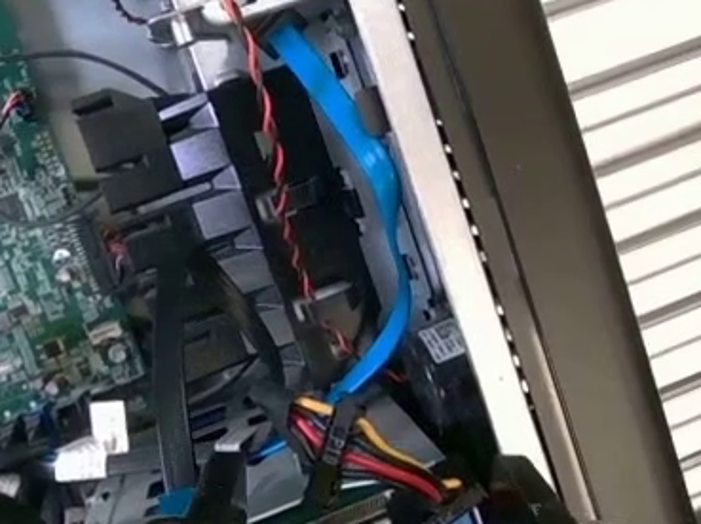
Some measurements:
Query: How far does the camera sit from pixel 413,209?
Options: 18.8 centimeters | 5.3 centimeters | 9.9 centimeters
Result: 18.8 centimeters
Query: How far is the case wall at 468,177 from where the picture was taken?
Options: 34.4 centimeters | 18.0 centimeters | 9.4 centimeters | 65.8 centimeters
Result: 18.0 centimeters
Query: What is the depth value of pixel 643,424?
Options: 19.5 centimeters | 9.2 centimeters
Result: 19.5 centimeters
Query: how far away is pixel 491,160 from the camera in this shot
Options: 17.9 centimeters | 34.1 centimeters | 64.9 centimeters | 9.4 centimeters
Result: 17.9 centimeters
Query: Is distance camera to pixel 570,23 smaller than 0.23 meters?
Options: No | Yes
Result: No
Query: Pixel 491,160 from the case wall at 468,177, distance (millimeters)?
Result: 7 millimeters
